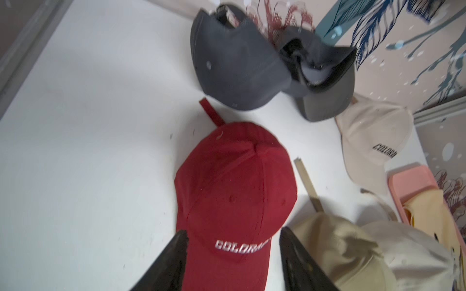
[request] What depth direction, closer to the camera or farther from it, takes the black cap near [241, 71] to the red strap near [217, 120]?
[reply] Farther.
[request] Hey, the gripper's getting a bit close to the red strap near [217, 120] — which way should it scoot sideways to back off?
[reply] Right.
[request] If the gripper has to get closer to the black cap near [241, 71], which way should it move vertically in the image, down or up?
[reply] Up.
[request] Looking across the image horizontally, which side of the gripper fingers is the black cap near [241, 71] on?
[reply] Right.
